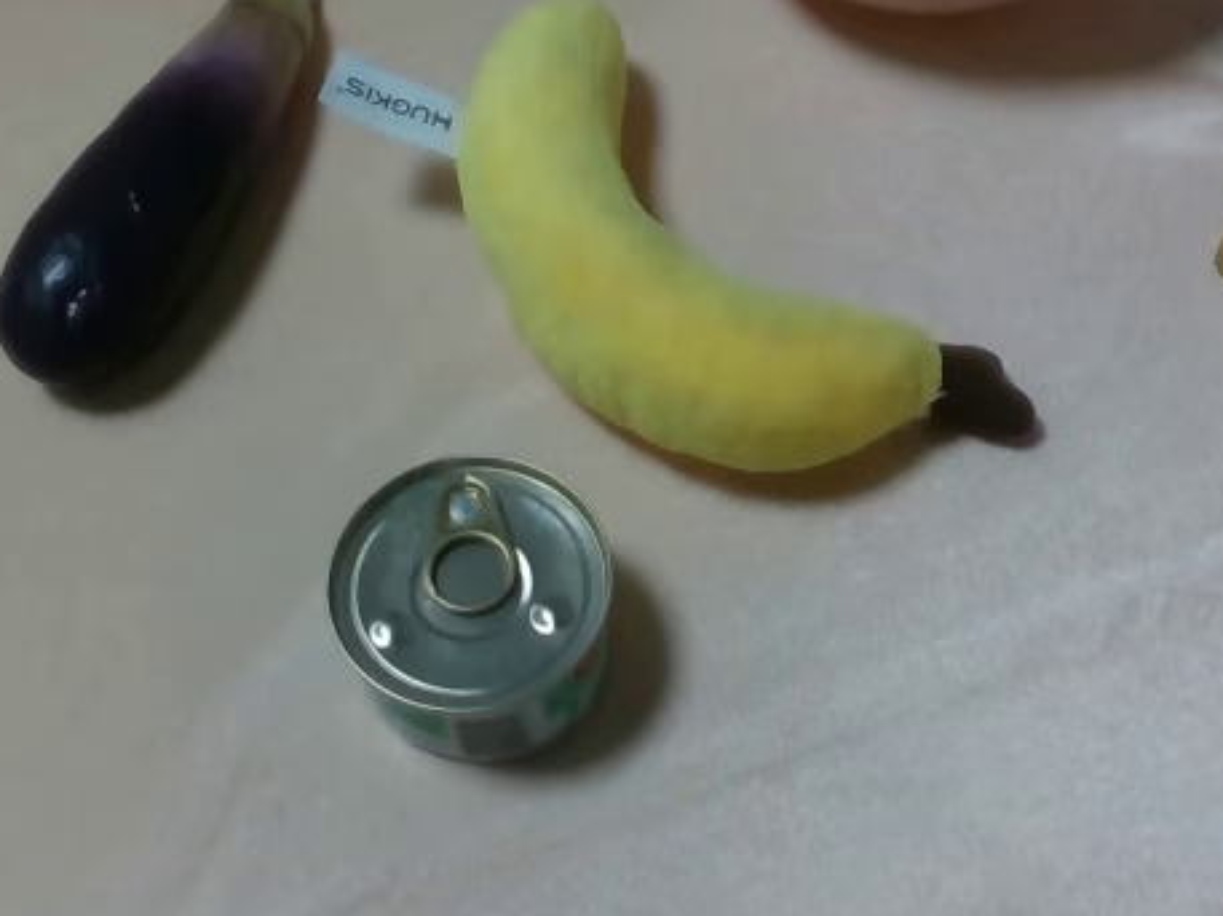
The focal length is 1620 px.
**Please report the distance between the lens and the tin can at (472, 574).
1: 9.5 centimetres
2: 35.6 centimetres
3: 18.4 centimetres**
2

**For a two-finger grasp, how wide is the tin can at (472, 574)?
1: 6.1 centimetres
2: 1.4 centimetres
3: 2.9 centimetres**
1

